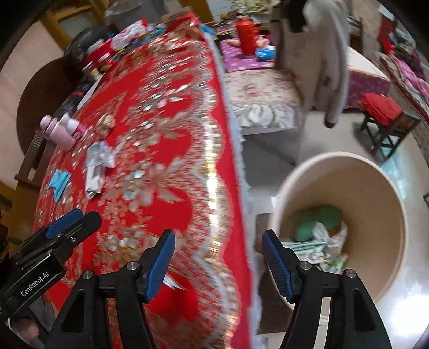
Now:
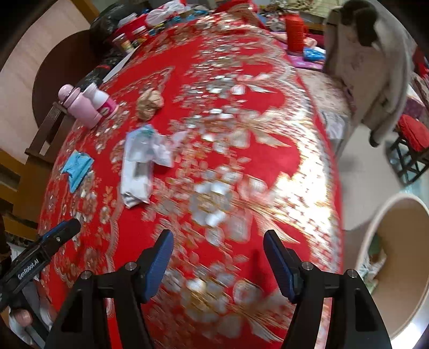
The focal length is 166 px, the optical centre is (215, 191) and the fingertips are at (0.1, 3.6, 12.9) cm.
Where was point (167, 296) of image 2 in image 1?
[109, 255]
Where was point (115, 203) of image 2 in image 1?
[84, 200]
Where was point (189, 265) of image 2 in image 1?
[120, 229]
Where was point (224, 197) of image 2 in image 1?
[140, 179]
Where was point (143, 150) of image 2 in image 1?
[95, 158]
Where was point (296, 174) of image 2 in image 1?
[186, 154]
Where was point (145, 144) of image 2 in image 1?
[95, 154]
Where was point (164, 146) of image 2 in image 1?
[110, 154]
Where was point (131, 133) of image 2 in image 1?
[89, 148]
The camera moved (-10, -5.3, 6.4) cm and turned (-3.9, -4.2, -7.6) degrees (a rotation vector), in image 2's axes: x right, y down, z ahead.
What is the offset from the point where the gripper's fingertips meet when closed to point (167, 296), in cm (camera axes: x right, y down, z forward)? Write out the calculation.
In image 1: (109, 255)
Lens distortion: too large to triangulate
Depth by eye ≈ 14.9 cm
Right of the camera ≈ -5.3 cm
Down from the camera ≈ 11.5 cm
Offset = (right, down, depth) - fingertips = (-5.3, 11.5, 14.9) - (0.1, 3.6, 12.9) = (-5.4, 7.9, 2.0) cm
Between the fingers? no
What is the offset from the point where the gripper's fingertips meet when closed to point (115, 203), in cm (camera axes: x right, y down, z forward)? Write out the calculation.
In image 1: (84, 200)
Lens distortion: too large to triangulate
Depth by eye ≈ 21.6 cm
Right of the camera ≈ -15.0 cm
Down from the camera ≈ 1.9 cm
Offset = (right, down, depth) - fingertips = (-15.0, 1.9, 21.6) - (0.1, 3.6, 12.9) = (-15.1, -1.7, 8.7) cm
Between the fingers? no
